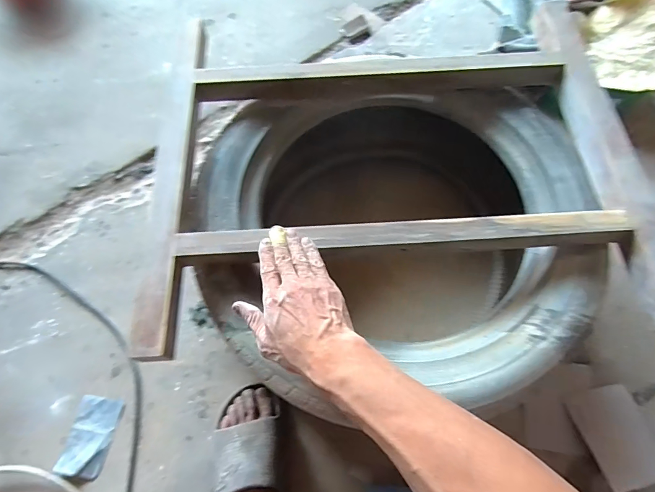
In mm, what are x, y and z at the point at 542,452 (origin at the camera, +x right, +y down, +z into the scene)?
(328, 315, 588)

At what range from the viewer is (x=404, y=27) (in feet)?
3.230

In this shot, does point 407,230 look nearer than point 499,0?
Yes

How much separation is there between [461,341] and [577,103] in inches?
15.45

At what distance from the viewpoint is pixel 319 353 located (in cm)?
34.5

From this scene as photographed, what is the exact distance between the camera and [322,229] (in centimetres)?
47.7

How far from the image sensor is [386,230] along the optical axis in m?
0.477

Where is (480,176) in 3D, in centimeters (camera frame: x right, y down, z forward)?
(31.5, -14.4, 79.3)

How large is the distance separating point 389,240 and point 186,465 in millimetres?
468

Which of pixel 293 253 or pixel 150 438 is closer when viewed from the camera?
pixel 293 253

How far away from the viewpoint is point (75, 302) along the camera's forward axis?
0.694 m

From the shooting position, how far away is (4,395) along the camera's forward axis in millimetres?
630

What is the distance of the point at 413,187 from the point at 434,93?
259 millimetres

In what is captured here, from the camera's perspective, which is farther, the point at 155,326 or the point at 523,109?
the point at 523,109

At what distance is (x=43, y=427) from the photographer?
61.3cm

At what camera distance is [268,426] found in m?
0.567

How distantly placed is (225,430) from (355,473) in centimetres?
20.3

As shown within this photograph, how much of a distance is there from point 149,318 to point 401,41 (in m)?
0.880

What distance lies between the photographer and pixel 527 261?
0.535m

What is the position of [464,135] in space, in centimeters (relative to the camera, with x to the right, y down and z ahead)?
(28.0, -22.6, 78.8)

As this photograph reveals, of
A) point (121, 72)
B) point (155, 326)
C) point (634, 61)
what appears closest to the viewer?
point (155, 326)

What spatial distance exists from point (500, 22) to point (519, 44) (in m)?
0.207

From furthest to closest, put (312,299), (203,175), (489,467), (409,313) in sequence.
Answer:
(409,313) → (203,175) → (312,299) → (489,467)
